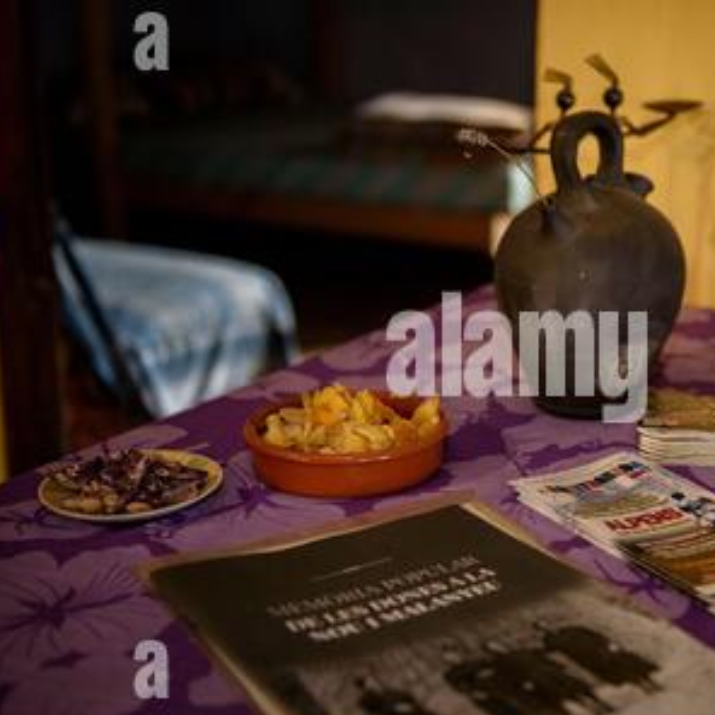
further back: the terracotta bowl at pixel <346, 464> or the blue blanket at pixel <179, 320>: the blue blanket
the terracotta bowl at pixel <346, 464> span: 0.13 metres
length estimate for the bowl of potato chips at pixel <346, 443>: 0.13 metres
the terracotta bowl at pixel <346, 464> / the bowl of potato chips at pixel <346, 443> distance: 0.02 metres
